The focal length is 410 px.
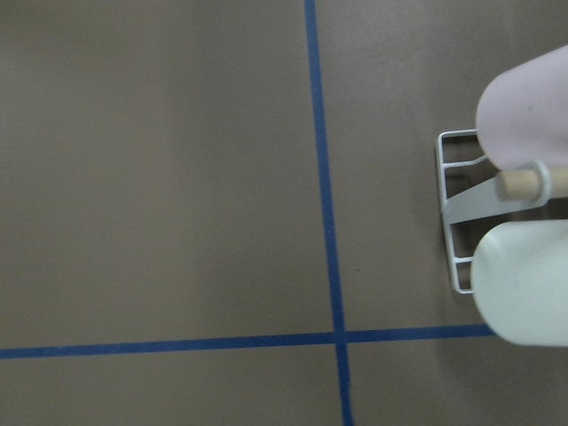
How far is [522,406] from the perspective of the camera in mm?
325

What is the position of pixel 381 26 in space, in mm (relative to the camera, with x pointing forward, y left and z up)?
(363, -85, 164)

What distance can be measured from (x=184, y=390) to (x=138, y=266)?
0.395 ft

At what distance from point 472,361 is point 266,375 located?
0.172m

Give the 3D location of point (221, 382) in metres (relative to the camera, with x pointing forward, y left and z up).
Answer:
(0.366, 0.057, -0.152)

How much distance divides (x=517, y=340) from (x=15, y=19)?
53.6cm

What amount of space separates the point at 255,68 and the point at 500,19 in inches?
8.45

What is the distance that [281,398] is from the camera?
14.03 inches

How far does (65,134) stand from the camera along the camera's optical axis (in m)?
0.409

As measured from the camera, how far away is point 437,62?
0.352 metres

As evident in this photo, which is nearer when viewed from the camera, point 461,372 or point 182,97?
point 461,372

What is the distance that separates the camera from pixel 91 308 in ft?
1.286

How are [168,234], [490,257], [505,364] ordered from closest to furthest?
[490,257] → [505,364] → [168,234]

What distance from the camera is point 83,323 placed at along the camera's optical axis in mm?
392

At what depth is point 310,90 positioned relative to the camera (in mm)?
370

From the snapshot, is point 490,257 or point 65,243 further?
point 65,243

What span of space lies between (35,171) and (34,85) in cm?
8.9

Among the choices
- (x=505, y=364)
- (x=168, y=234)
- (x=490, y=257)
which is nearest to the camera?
(x=490, y=257)

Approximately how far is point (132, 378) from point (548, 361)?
14.02 inches

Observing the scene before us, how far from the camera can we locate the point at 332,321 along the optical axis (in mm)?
353

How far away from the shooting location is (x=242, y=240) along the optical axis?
0.371 m

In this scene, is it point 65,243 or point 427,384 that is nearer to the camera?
point 427,384

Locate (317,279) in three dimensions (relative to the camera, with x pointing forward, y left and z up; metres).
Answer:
(0.358, -0.028, -0.059)
